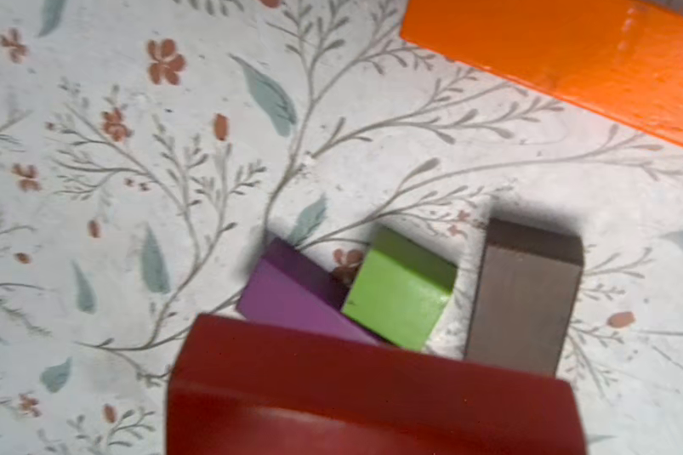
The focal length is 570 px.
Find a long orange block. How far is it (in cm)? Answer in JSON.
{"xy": [589, 36], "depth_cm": 14.7}
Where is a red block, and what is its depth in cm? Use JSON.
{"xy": [370, 444], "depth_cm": 8.1}
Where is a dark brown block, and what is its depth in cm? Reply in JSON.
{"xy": [522, 297], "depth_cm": 17.9}
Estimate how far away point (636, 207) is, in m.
0.173
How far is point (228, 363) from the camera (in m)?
0.085
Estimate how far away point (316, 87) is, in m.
0.191
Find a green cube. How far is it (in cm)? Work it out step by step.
Pixel: (397, 287)
Edge pixels: (358, 269), (443, 313)
Span in pixels = sqrt((443 - 358)^2 + (313 - 269)^2) = 96 px
True span: about 3.1 cm
Distance = focal length * true span / span in pixels = 570 * 3.1 / 96 = 18.4 cm
